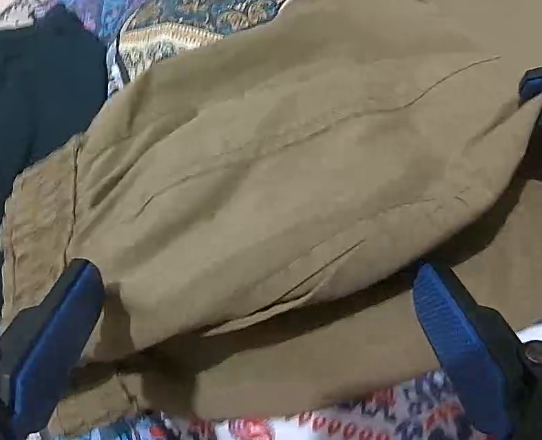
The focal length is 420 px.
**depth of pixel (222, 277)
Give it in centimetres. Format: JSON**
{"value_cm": 11.9}

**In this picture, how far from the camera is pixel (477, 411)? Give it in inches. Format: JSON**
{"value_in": 2.9}

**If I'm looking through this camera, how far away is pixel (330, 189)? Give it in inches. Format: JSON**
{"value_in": 5.1}

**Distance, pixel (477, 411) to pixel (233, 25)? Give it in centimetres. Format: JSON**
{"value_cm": 32.4}

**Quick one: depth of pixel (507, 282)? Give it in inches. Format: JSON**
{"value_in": 4.6}

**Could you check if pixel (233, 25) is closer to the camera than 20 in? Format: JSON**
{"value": true}

